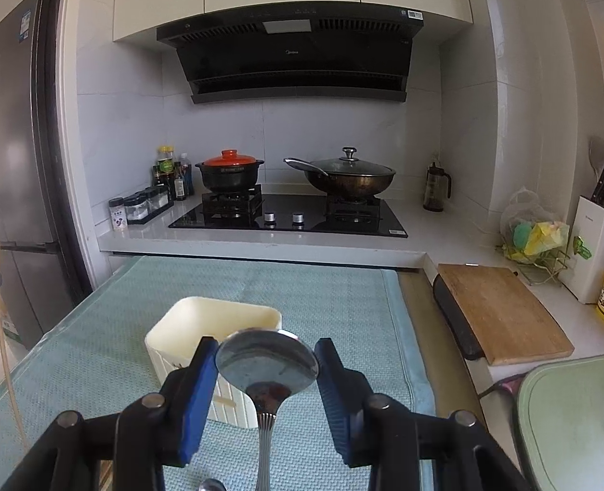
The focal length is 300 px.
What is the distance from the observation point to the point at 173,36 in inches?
29.94

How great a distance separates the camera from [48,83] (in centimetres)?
55.3

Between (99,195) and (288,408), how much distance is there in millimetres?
908

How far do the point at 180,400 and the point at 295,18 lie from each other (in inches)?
40.28

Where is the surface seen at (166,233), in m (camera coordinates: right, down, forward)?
(-0.419, -0.042, 0.856)

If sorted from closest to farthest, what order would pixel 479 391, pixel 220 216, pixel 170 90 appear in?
pixel 479 391, pixel 220 216, pixel 170 90

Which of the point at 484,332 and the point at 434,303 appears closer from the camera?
the point at 484,332

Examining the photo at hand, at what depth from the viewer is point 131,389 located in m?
0.380

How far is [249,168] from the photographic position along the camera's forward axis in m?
0.992

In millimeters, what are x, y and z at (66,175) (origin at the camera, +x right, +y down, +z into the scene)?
(-713, -236, 680)

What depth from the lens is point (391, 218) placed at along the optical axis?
98.6cm

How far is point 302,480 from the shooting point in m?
0.274

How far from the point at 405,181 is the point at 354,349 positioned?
37.41 inches

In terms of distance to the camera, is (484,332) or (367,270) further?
(367,270)

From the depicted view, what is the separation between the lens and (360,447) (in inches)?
2.41

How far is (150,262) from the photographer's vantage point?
31.00 inches

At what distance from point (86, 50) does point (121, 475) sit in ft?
3.724

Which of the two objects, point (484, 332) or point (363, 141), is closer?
point (484, 332)

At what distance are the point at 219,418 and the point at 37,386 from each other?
36.3 cm

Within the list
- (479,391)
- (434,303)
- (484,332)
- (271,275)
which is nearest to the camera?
(479,391)

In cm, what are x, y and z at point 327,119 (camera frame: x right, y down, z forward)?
(11.8, -53.6, 118.5)

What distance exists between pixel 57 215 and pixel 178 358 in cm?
82.6

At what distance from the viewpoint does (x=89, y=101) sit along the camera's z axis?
2.323ft
